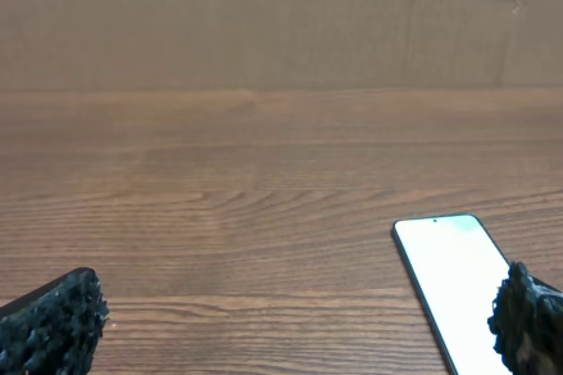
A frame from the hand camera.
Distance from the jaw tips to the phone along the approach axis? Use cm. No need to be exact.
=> Approx. 18 cm.
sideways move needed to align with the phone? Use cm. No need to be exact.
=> About 11 cm right, I think.
